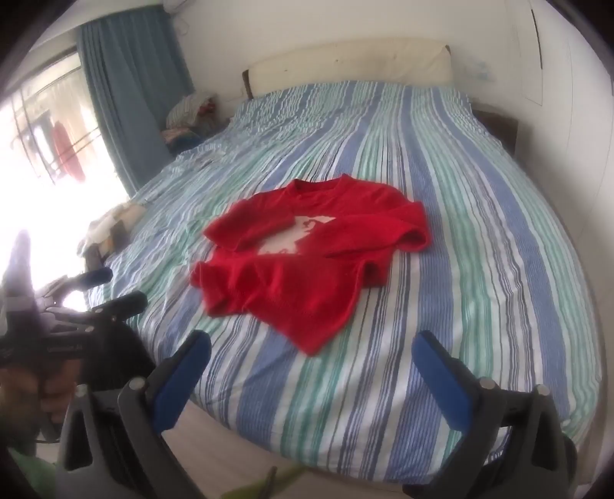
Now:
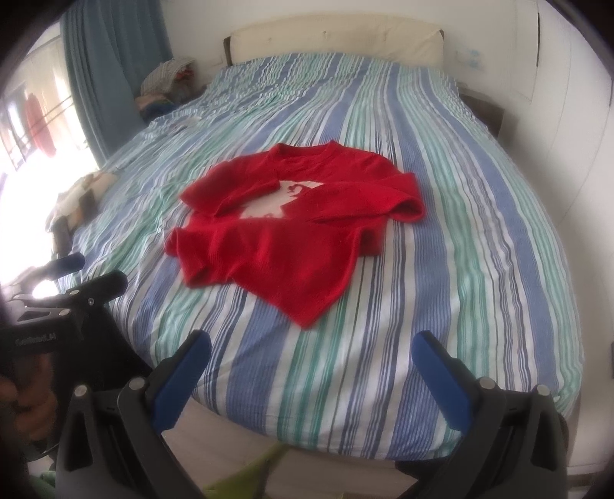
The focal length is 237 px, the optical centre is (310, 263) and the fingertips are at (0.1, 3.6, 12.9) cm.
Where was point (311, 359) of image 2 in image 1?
[315, 383]
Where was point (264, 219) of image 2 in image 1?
[278, 255]
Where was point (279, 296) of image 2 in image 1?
[288, 326]
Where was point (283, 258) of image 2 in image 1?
[293, 290]
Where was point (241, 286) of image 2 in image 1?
[255, 316]
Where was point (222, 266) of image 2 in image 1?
[239, 298]
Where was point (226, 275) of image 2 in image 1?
[243, 306]
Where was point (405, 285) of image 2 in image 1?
[407, 314]
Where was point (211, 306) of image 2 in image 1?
[228, 332]
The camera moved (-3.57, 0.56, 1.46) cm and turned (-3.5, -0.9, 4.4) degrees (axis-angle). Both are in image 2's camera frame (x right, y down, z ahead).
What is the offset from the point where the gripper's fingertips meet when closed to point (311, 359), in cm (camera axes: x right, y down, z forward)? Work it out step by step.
In image 1: (315, 383)
Lens distortion: too large to triangulate
Depth ~ 25.4 cm
Right of the camera ~ 0.2 cm
Down from the camera ~ 10.9 cm
Offset = (right, down, depth) - fingertips = (0.2, 10.9, 25.4) - (0.1, 3.6, 12.9) = (0.1, 7.3, 12.5) cm
Between the fingers? no
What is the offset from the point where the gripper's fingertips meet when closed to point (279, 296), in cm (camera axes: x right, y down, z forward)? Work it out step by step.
In image 1: (288, 326)
Lens distortion: too large to triangulate
Depth ~ 29.3 cm
Right of the camera = (x - centre x) * depth / focal length = (279 - 310) * 29.3 / 237 = -3.8 cm
Down from the camera = (y - centre y) * depth / focal length = (296 - 263) * 29.3 / 237 = 4.1 cm
Offset = (right, down, depth) - fingertips = (-3.8, 4.1, 29.3) - (0.1, 3.6, 12.9) = (-3.9, 0.5, 16.4) cm
Between the fingers? no
